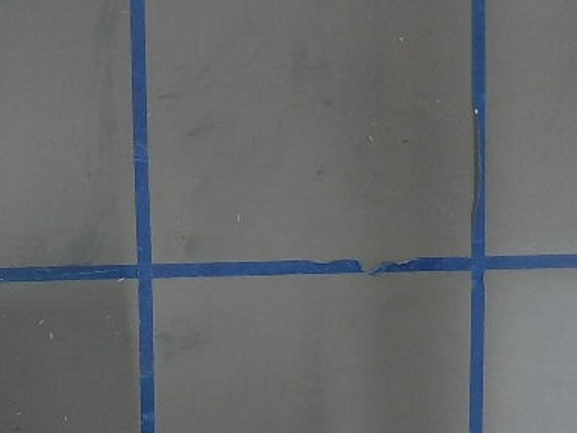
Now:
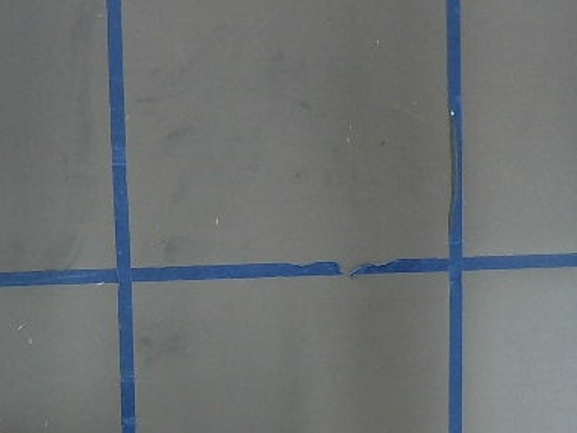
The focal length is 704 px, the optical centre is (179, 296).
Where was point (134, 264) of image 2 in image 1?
[154, 260]
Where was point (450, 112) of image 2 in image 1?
[474, 110]
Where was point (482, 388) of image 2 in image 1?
[503, 388]
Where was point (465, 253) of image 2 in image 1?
[488, 252]
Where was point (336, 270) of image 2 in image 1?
[358, 268]
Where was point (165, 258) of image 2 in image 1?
[186, 254]
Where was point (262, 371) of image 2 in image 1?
[282, 369]
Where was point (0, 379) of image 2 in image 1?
[21, 373]
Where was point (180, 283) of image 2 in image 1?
[201, 280]
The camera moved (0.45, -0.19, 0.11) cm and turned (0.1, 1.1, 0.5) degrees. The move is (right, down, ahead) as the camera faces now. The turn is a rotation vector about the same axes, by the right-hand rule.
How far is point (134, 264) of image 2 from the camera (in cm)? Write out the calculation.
Match in image 1: (154, 260)
Lens distortion: small
With the camera's turn undone = (154, 260) rotated by (-0.1, -1.1, -0.5) degrees = (140, 261)
Disparity in x = 140 − 134 = 6 px, too small to triangulate
Estimated depth ≈ 49.0 cm
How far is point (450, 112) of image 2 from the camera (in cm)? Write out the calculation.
Match in image 1: (474, 110)
Lens distortion: small
With the camera's turn undone = (474, 110) rotated by (-0.1, -1.1, -0.5) degrees = (456, 110)
Disparity in x = 456 − 450 = 6 px, too small to triangulate
Estimated depth ≈ 49.7 cm
